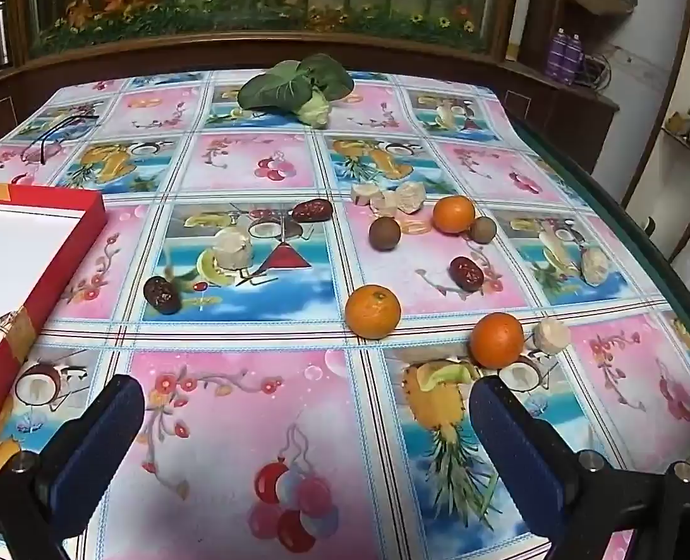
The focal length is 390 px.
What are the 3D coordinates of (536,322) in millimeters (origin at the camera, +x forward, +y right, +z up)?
(256, 139, -31)

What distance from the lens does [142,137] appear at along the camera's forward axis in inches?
15.49

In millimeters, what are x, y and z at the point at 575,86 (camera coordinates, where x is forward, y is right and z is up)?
(1220, 943, 752)

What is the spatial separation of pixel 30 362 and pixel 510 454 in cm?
25.2

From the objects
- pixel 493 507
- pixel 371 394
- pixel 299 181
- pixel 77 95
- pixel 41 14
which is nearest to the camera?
pixel 493 507

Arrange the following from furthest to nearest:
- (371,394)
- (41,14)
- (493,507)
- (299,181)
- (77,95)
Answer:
(41,14)
(77,95)
(299,181)
(371,394)
(493,507)

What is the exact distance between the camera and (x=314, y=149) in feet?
1.300

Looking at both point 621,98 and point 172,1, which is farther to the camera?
point 621,98

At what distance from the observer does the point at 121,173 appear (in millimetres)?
334

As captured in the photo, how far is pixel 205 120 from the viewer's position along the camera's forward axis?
43.4 centimetres

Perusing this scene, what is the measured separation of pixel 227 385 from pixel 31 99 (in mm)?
1507

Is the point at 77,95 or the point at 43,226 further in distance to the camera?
the point at 77,95

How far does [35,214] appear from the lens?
10.30 inches

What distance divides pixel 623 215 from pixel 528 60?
133.8 cm

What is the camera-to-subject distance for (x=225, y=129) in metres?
0.417

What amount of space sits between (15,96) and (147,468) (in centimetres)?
153.2

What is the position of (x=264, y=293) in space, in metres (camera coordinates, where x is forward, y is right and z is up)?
(0.247, -0.052, -0.009)

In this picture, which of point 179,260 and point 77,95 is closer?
point 179,260

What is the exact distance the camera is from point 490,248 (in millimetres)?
310

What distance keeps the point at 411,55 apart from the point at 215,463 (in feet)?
4.463

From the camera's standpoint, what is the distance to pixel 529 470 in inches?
2.83

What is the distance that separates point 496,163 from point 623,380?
0.299m

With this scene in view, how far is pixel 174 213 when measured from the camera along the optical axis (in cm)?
29.5
